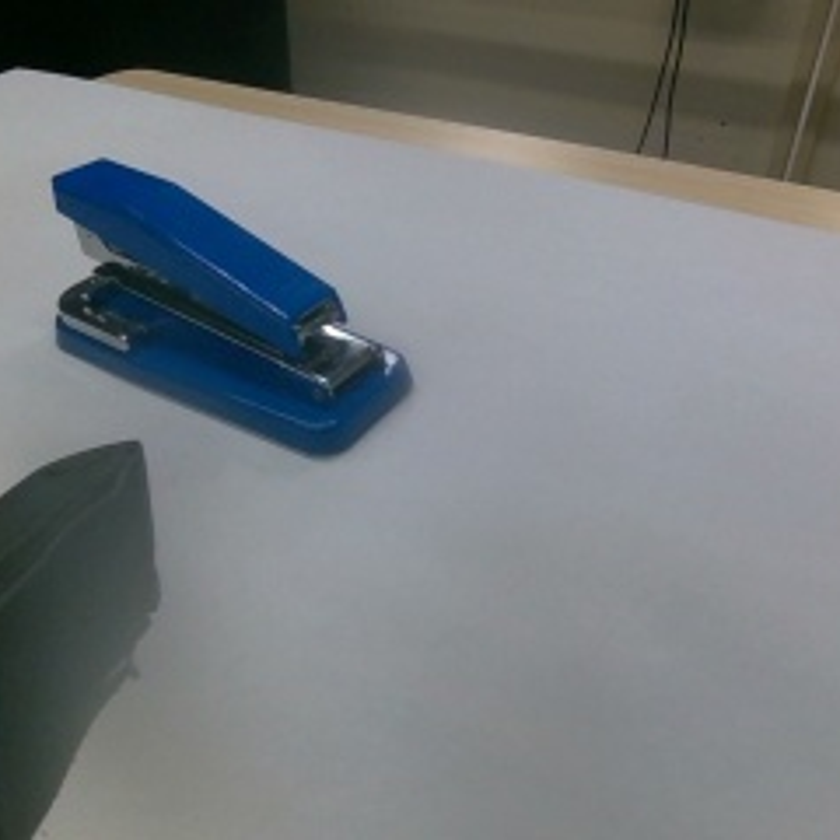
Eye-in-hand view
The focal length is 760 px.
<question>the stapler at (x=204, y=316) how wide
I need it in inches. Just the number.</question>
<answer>2.3</answer>
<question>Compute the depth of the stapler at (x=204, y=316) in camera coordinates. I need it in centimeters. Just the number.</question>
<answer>24.9</answer>
